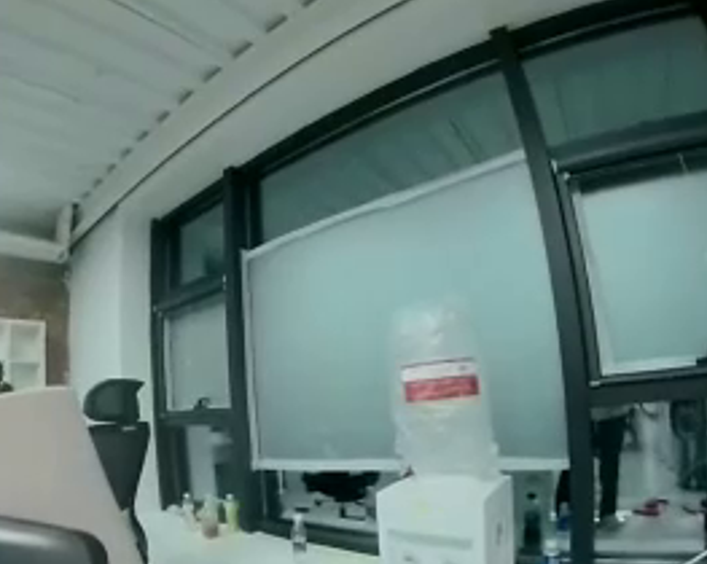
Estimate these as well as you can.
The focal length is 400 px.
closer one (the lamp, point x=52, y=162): No lamp in view
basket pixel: Basket not visible
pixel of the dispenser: x=444, y=511
